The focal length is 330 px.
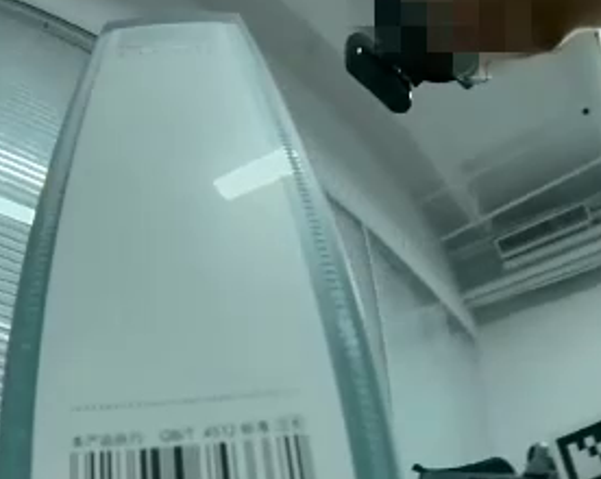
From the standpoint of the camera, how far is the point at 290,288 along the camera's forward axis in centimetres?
8.0

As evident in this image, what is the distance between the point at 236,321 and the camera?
7.0 cm

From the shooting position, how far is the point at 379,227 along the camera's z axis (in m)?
1.990

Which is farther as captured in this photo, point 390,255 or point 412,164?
point 412,164

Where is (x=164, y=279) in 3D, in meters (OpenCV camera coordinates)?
(-0.031, 0.008, 0.072)

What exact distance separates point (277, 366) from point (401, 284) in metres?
1.959

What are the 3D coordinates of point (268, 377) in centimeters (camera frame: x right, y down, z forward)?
(-0.6, 2.8, 6.4)

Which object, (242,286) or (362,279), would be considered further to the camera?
(362,279)

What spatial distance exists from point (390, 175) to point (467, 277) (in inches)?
49.96

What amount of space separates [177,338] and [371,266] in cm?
163.8

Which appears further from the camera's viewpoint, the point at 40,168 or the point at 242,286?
the point at 40,168

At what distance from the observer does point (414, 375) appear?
1.530 metres

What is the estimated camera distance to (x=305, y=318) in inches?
2.97

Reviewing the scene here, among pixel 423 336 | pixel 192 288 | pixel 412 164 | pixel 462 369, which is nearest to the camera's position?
pixel 192 288

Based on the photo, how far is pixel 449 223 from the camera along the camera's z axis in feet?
10.373

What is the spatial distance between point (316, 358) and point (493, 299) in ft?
11.555

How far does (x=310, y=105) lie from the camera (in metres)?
2.136

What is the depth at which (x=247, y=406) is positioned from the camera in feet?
0.194

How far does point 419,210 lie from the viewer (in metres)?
2.988

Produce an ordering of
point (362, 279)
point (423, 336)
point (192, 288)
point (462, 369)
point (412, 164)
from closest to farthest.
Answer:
point (192, 288) → point (362, 279) → point (423, 336) → point (462, 369) → point (412, 164)

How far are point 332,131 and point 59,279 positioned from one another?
7.357 feet

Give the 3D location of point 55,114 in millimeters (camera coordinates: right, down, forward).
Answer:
(-585, -363, 704)
